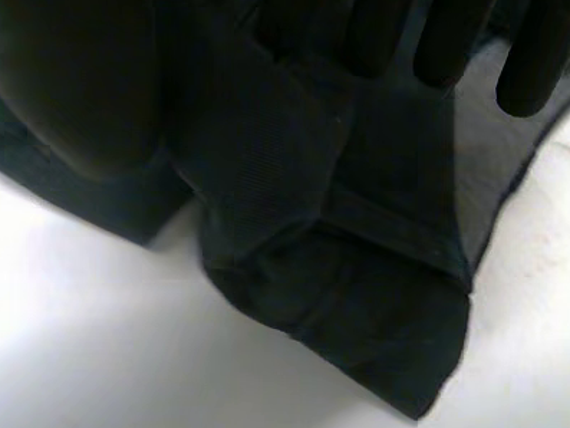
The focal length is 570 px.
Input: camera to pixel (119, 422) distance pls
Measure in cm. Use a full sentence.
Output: The range from the camera to pixel (119, 422) is 13.6 centimetres.
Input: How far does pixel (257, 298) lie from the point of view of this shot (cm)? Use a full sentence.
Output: Looking through the camera, pixel (257, 298) is about 14.7 centimetres away.
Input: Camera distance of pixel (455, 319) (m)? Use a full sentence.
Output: Pixel (455, 319) is at a depth of 0.152 metres.
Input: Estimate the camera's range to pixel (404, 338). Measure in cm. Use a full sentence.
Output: Seen from the camera, pixel (404, 338) lies at a depth of 14.8 centimetres.
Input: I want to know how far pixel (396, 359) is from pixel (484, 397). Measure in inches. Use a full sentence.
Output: The Euclidean distance from pixel (396, 359) to pixel (484, 397) measures 1.1 inches.
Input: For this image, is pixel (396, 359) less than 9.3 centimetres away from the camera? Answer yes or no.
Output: No
